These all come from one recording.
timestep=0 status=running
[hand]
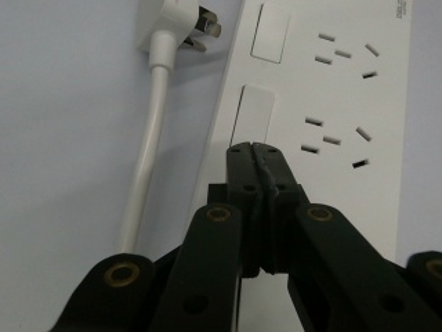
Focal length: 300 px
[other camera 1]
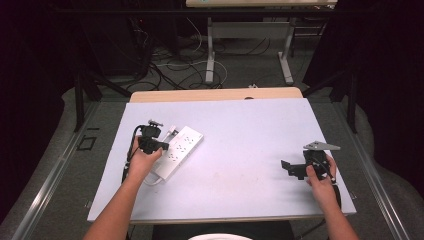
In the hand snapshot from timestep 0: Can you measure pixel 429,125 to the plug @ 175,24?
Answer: 14.8 cm
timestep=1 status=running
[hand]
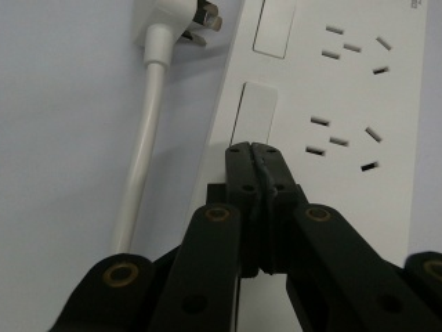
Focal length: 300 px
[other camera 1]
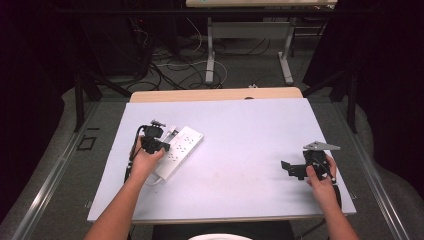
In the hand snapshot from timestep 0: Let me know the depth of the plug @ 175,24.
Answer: 12.7 cm
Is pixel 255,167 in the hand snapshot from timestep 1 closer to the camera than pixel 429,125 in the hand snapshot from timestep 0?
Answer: yep
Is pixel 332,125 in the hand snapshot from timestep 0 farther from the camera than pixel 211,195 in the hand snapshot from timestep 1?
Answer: yep
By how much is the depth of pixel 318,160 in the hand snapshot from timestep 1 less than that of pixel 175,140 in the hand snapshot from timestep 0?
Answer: 3.0 cm
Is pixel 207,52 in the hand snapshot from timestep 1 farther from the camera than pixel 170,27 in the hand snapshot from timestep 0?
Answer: yep
